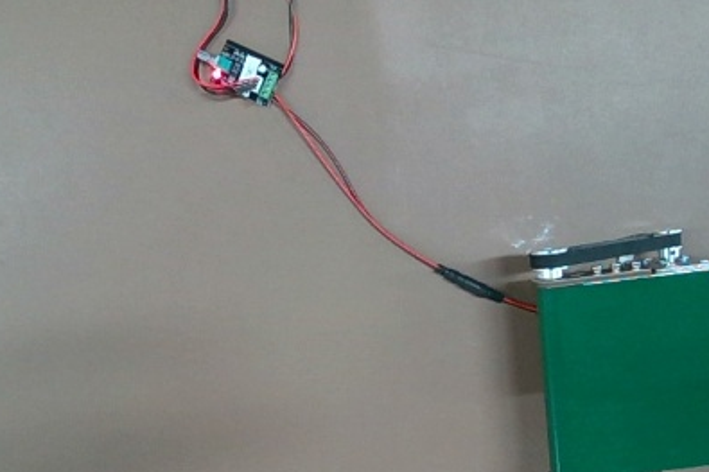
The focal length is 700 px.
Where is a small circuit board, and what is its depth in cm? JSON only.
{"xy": [248, 69], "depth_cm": 53.9}
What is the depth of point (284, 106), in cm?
55.1
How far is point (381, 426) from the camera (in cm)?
58.8
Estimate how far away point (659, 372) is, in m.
0.50
